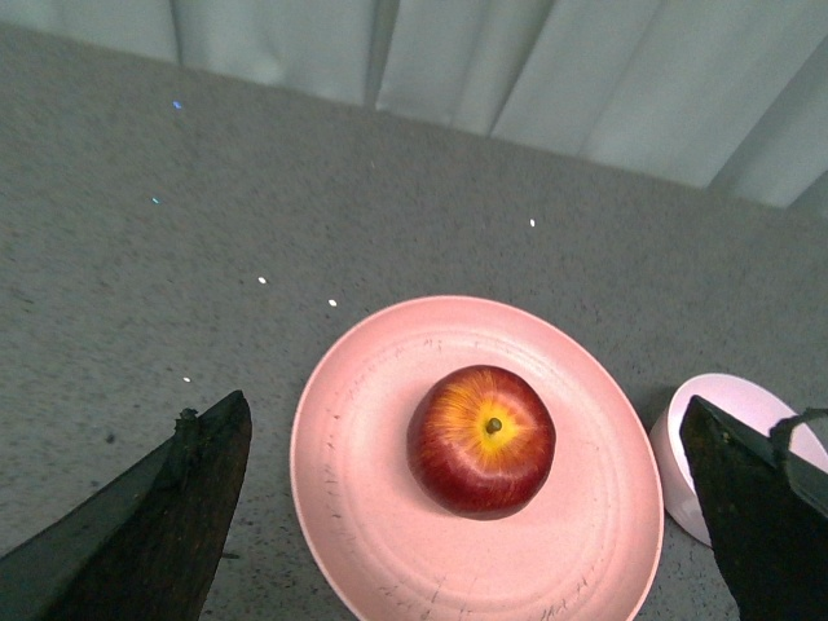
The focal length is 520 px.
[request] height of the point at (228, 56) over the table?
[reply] approximately 0.7 inches
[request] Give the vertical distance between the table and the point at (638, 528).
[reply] approximately 0.7 inches
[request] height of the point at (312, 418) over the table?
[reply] approximately 0.8 inches
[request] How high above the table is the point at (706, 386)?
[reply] approximately 1.6 inches
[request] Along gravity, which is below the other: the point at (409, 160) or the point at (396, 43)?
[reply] the point at (409, 160)
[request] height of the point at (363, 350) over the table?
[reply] approximately 0.7 inches
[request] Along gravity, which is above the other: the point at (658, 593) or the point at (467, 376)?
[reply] the point at (467, 376)
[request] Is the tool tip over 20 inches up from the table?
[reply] no
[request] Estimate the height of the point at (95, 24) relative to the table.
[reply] approximately 0.7 inches
